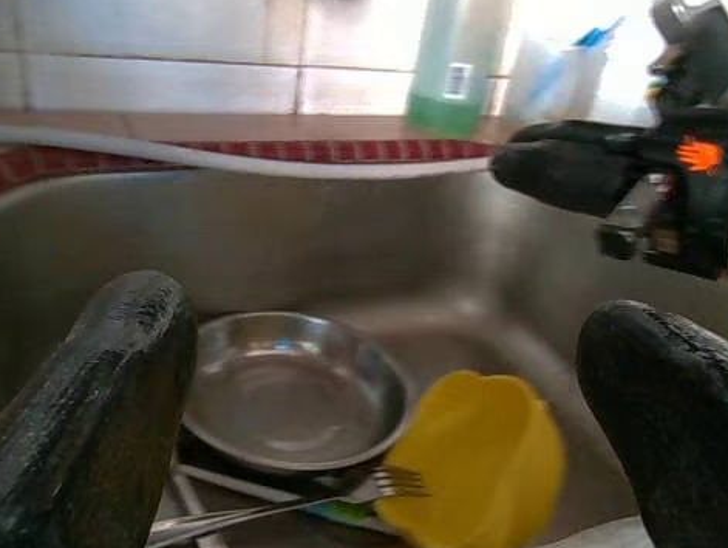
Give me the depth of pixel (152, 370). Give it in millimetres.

77 millimetres

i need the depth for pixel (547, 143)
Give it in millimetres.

250 millimetres

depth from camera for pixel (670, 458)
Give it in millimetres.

79 millimetres

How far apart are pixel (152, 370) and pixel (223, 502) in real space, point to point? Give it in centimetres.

30.9 centimetres

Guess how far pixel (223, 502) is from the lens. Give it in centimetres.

35.6 centimetres

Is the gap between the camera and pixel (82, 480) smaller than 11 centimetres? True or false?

True

